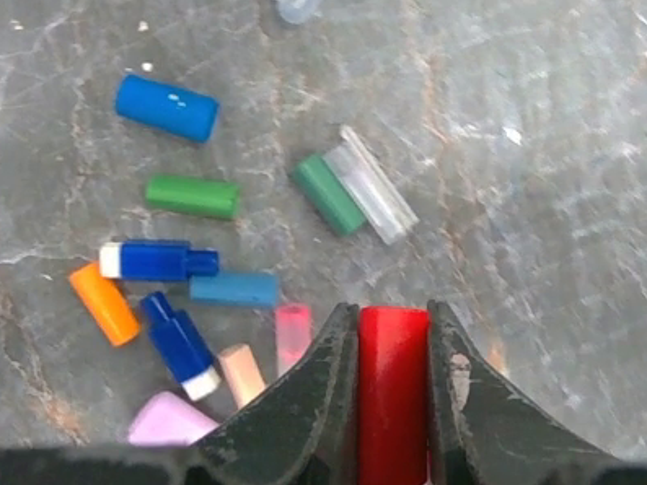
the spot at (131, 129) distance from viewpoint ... 257 millimeters.
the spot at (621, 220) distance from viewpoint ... 257 millimeters.
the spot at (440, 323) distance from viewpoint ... 126 millimeters.
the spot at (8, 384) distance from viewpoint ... 279 millimeters.
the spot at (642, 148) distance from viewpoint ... 251 millimeters.
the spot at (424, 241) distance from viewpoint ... 262 millimeters.
